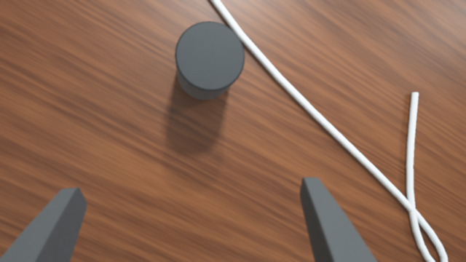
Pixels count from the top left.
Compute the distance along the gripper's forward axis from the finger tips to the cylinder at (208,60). Along where the gripper points, the separation between its tips and the cylinder at (208,60) is 3 in.
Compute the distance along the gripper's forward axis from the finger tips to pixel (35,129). Along where the gripper points, the separation between its tips and pixel (35,129) is 3 in.
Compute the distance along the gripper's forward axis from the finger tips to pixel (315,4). Along where the gripper points, the separation between its tips and pixel (315,4) is 6 in.
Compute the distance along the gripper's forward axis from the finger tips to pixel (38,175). Along where the gripper points, the separation between its tips and pixel (38,175) is 3 in.
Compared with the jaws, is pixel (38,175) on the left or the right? To bring the tool in line with pixel (38,175), nudge it left.
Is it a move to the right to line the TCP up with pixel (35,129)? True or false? false
